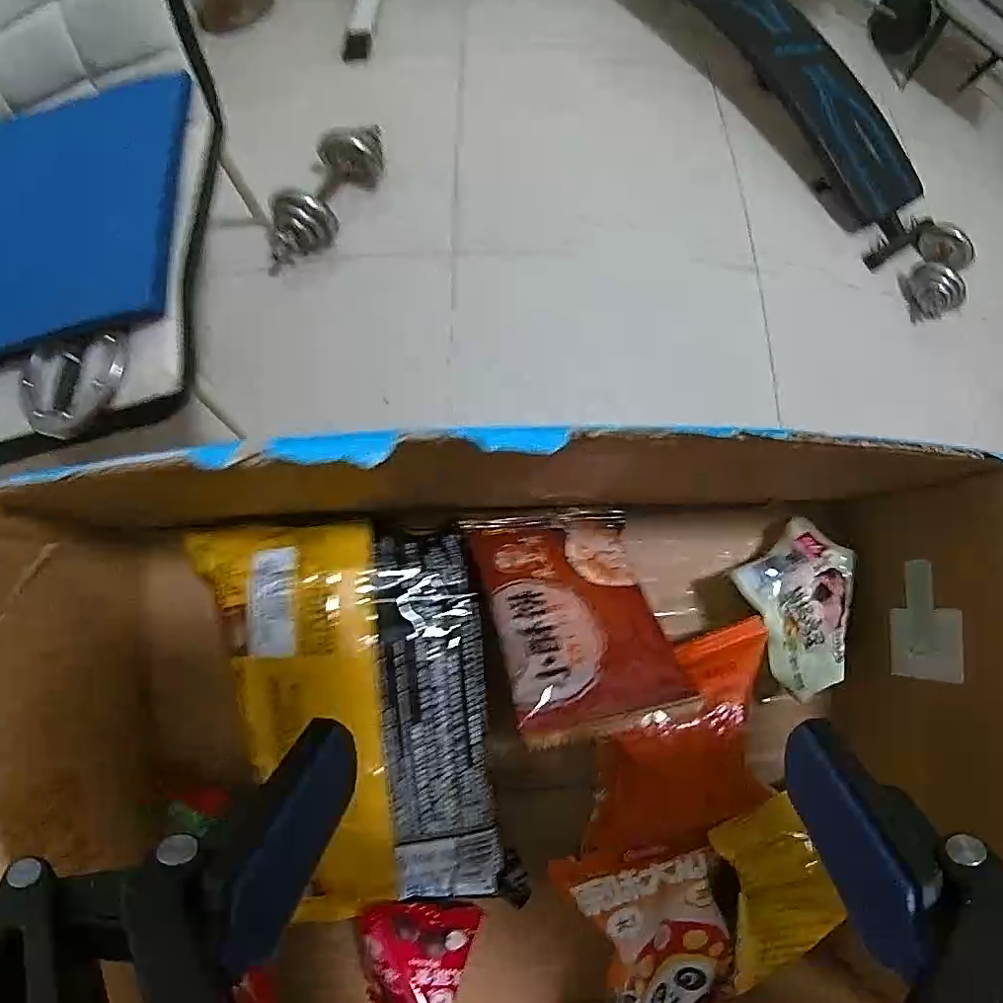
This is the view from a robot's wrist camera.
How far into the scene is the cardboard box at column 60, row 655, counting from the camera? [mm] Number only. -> 153
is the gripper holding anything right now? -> No, its fingers are open with nothing gripped between them.
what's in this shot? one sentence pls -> A gripper is reaching into an open cardboard box of colorful packaged snacks, with dumbbells and a padded bench on the tiled floor beyond it.
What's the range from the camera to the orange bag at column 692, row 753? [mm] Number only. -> 209
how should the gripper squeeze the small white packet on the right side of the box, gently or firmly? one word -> Gently
